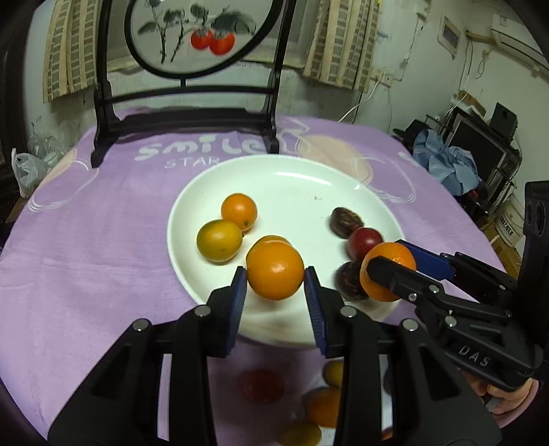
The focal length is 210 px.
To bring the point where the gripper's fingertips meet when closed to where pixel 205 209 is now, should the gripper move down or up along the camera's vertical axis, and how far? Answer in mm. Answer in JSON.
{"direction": "up", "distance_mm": 44}

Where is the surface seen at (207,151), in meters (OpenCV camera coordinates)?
(-0.112, -0.109, 0.326)

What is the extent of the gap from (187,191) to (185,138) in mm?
200

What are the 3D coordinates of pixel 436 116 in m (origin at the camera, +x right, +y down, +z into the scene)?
(1.135, -0.714, 1.025)

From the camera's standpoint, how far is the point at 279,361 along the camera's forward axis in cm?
13.8

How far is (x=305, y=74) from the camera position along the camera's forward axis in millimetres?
773

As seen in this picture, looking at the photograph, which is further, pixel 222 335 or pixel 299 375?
pixel 299 375

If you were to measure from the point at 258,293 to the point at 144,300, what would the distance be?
0.113 meters

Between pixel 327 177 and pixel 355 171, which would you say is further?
pixel 355 171

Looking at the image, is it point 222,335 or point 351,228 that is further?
point 351,228

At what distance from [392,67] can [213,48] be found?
1161 mm

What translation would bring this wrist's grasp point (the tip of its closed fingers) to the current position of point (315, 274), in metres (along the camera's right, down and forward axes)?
(0.022, -0.004, -0.021)

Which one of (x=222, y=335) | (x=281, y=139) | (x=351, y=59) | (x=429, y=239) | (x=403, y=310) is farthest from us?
(x=351, y=59)

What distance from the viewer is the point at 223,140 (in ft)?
1.202

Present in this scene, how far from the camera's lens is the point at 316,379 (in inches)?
5.09

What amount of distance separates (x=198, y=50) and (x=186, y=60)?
28 millimetres

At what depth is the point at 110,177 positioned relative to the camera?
249 millimetres

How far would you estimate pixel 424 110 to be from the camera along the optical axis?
3.517 feet

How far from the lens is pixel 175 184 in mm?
259

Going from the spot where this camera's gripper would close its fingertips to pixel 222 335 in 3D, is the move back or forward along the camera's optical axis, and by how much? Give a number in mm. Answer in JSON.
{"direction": "back", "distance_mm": 63}

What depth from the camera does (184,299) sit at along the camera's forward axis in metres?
0.160

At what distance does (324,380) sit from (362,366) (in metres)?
0.118

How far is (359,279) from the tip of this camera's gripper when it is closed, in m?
0.089

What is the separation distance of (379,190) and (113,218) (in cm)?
40.6

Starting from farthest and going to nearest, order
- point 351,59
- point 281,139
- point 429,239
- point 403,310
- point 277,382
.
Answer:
point 351,59, point 281,139, point 429,239, point 403,310, point 277,382

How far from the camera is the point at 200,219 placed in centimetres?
21.7

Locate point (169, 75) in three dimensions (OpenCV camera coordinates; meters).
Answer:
(-0.189, -0.257, 0.282)
